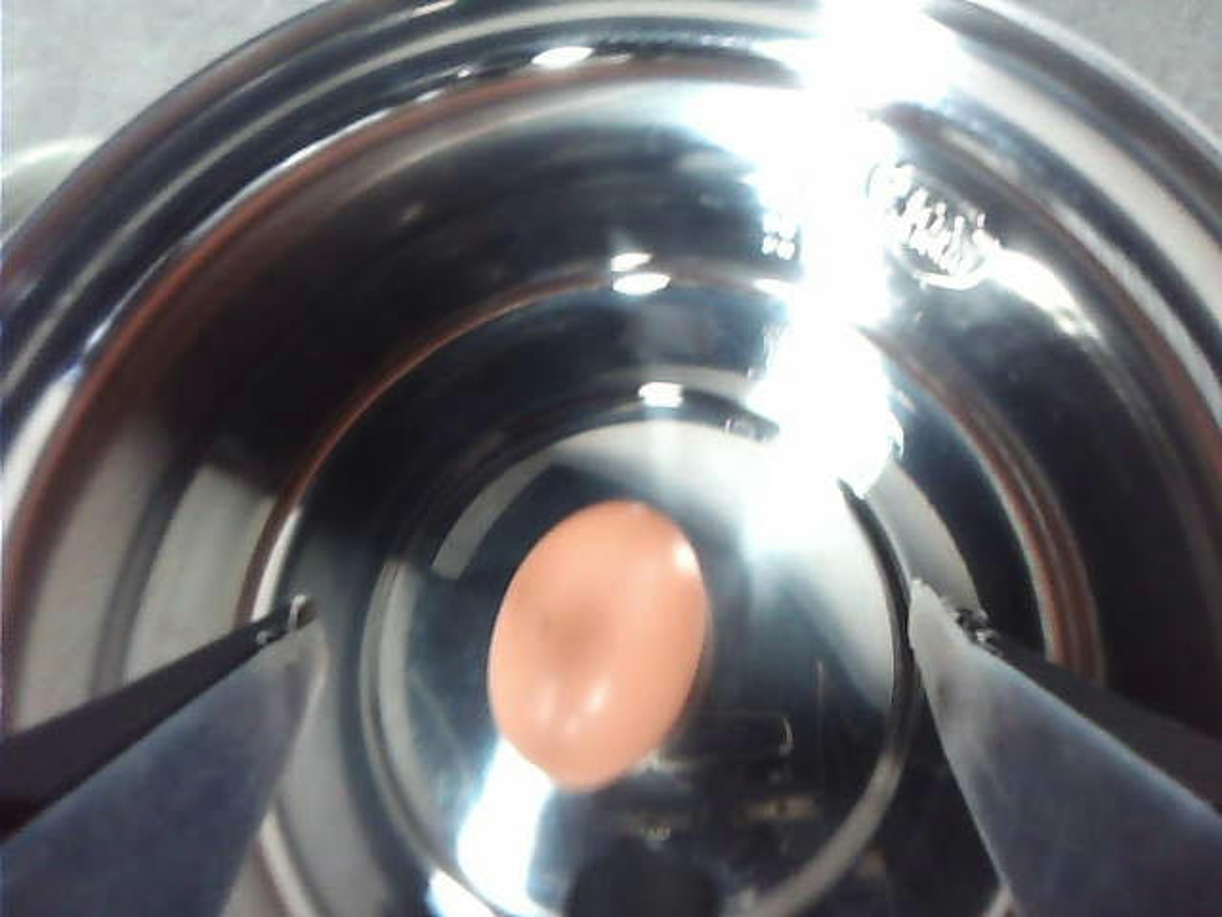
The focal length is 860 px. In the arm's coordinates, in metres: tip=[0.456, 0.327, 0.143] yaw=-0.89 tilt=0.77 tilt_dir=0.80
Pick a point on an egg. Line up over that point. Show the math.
Egg: at (596, 644)
Going straight down, the gripper lands at: (646, 662)
Offset right in the picture ≈ -0.010 m
Offset up in the picture ≈ 0.003 m
Picture right, in the arm's axes = (cos(yaw), sin(yaw)) = (cos(-0.89), sin(-0.89)) = (0.629, -0.777)
Picture up, in the arm's axes = (-sin(yaw), cos(yaw)) = (0.777, 0.629)
Move = offset right * picture right + offset up * picture up = -0.010 * (0.629, -0.777) + 0.003 * (0.777, 0.629) = (-0.004, 0.010) m
Goal = tip + move = (0.456, 0.327) + (-0.004, 0.010) = (0.452, 0.337) m
Length of the move = sqrt((-0.004)^2 + 0.010^2) = 0.011 m
Lined up to begin with (within 0.02 m)? 0.011 < 0.02, so yes
